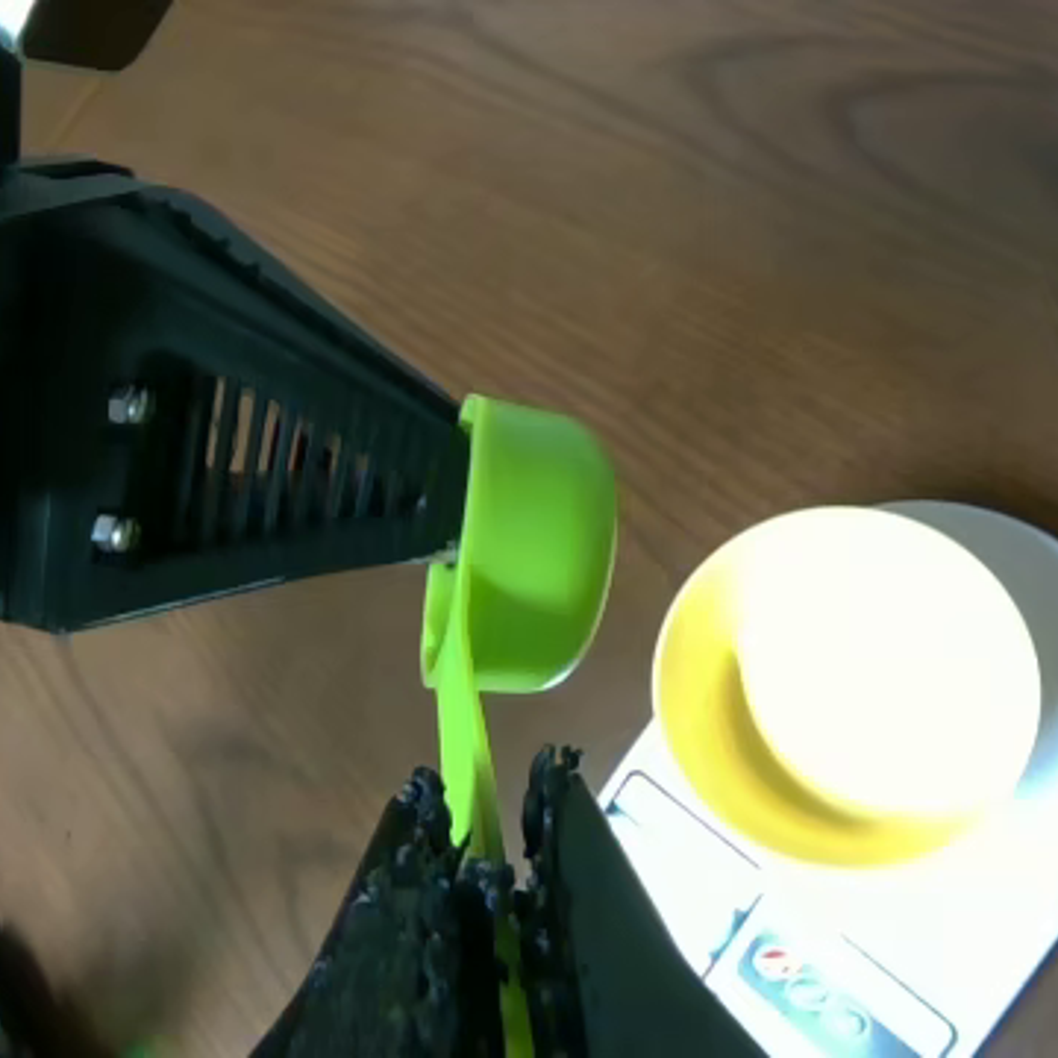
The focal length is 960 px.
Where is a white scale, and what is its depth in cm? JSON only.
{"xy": [880, 965], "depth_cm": 33.0}
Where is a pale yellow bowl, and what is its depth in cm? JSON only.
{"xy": [847, 677], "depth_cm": 34.5}
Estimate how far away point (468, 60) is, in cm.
60.2
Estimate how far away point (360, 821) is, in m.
0.467
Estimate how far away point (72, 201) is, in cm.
13.9
